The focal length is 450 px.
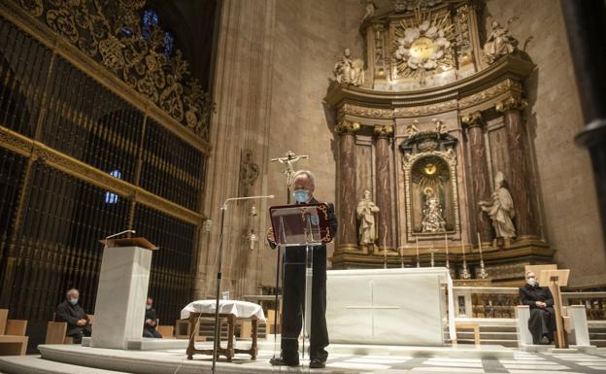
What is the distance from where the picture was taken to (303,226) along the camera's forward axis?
3494 millimetres

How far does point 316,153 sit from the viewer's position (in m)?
15.1

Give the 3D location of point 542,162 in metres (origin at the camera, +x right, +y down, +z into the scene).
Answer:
(6.56, -0.67, 12.44)

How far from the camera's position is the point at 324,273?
3.74m

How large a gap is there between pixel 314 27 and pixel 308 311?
48.0 feet

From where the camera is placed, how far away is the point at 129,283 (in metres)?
5.42

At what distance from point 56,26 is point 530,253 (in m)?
11.3

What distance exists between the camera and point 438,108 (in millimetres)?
14594

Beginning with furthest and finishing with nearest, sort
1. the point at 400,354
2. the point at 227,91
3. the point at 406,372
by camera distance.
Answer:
the point at 227,91, the point at 400,354, the point at 406,372

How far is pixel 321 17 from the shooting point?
16641 millimetres

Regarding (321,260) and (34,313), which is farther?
(34,313)

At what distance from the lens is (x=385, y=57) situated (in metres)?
16.0

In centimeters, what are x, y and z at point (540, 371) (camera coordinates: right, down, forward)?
(194, 151, 371)

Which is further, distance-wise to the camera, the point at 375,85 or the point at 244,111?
the point at 375,85

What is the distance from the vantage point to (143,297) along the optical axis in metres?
5.63

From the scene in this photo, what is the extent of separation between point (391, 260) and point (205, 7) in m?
11.2

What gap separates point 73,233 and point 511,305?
346 inches

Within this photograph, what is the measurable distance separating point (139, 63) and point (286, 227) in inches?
309

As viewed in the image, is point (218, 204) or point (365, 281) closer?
point (365, 281)

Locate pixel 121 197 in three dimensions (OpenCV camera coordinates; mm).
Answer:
(-3561, 210, 8922)

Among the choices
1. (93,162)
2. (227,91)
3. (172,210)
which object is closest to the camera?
(93,162)

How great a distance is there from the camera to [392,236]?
45.5 feet

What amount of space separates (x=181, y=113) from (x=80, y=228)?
402cm
